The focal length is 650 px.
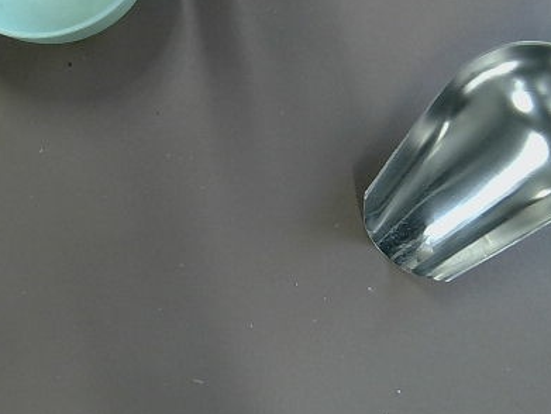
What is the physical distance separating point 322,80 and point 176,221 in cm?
12.5

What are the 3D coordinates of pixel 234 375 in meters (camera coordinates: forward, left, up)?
(0.394, 0.025, -0.102)

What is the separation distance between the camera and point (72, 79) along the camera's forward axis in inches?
16.11

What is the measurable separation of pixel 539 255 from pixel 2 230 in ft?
1.081

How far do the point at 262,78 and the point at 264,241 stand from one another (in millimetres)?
102

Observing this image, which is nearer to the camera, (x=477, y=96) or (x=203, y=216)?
(x=477, y=96)

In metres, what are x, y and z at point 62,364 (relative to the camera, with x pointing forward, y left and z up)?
(0.396, 0.132, -0.098)

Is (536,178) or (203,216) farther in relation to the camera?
(203,216)

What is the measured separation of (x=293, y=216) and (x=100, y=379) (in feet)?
0.512

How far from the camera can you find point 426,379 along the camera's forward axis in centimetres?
39.3

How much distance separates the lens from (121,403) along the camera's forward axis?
393mm

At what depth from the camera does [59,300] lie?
398mm

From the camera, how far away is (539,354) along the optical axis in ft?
1.291

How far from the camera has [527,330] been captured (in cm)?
39.5

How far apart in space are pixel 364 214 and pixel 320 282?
0.161ft

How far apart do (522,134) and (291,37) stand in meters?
0.148

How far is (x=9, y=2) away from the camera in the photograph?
391 millimetres

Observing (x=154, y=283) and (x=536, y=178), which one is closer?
(x=536, y=178)

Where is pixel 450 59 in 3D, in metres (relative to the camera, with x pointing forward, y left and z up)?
(0.407, -0.106, 0.090)

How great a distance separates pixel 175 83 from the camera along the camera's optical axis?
40.8 cm

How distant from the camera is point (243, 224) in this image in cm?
40.1
